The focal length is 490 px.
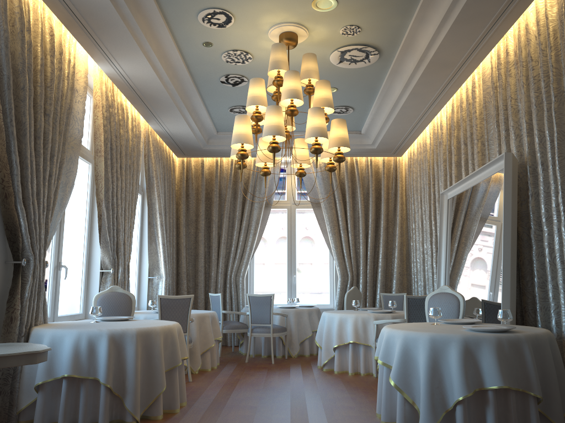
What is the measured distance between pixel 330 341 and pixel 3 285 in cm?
439

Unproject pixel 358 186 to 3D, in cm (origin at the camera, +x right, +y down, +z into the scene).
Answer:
(167, -55, 1067)

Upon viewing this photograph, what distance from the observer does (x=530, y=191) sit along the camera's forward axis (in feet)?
17.0

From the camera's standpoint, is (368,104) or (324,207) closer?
(368,104)

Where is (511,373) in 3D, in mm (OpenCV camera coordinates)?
(1770, 1253, 3786)

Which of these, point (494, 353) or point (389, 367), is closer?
point (494, 353)

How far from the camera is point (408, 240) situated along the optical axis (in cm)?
1058

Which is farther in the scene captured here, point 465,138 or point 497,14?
point 465,138

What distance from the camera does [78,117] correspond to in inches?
237

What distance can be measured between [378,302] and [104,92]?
6.63 meters

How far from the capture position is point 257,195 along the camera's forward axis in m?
10.6

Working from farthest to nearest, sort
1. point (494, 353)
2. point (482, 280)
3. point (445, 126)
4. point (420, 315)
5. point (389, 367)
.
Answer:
point (445, 126)
point (420, 315)
point (482, 280)
point (389, 367)
point (494, 353)

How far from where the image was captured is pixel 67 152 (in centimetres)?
580

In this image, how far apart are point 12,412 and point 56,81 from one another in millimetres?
3407

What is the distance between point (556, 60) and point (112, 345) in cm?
499

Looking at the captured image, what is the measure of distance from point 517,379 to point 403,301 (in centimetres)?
517

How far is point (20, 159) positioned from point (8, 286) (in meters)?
1.21

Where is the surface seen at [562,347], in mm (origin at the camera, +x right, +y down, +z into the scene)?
(2687, 1305, 4696)

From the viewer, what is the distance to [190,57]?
21.9 feet

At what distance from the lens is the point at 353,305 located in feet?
25.7

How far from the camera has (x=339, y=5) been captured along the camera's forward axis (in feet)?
17.9

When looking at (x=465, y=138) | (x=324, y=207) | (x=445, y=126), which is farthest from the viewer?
(x=324, y=207)

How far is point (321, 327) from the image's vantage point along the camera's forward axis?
7.48m
